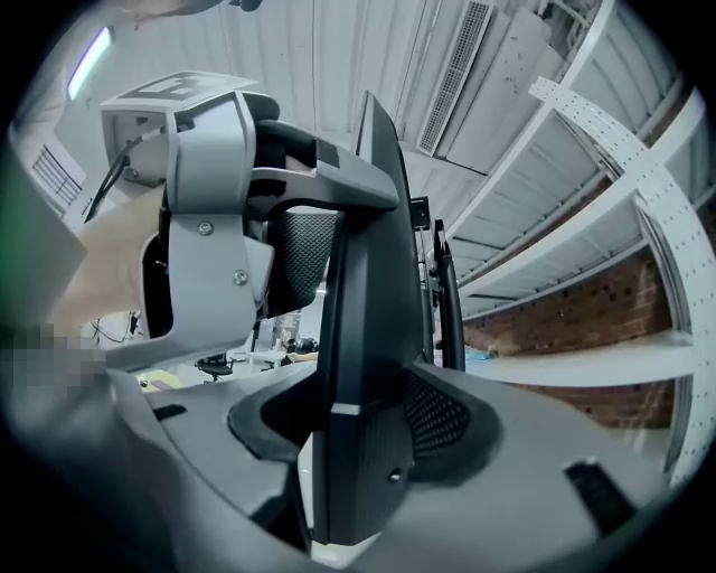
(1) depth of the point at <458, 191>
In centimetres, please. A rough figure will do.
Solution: approx. 176 cm
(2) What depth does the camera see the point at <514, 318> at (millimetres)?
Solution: approx. 1029 mm
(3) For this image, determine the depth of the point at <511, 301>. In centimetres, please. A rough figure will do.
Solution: approx. 105 cm
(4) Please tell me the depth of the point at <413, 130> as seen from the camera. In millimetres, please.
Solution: approx. 1220 mm
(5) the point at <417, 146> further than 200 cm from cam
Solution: no
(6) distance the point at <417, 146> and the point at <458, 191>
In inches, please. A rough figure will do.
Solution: approx. 36 in
